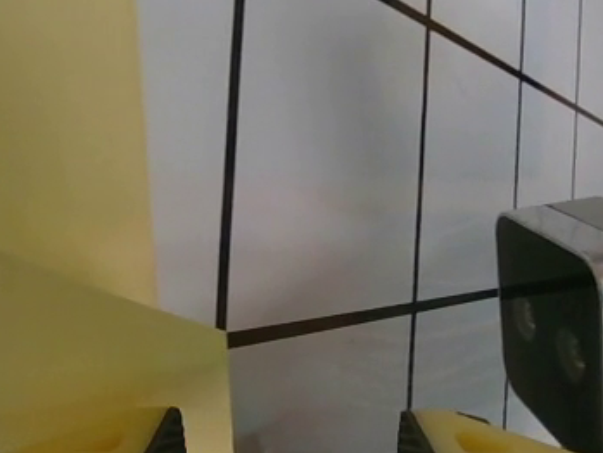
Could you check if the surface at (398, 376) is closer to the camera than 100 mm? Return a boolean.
False
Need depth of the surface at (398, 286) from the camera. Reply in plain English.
That's 230 mm.
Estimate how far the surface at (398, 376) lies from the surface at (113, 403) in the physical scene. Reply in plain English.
The distance is about 130 mm.
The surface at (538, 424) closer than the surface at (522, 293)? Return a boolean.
False
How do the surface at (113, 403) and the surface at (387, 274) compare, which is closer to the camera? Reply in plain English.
The surface at (113, 403) is nearer the lens.
